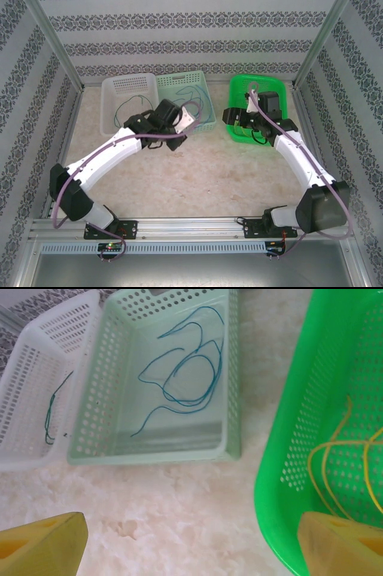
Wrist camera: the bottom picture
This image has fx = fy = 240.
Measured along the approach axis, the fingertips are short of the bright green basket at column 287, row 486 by 10.5 cm.
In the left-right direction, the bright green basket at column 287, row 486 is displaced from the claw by 8.8 cm right.
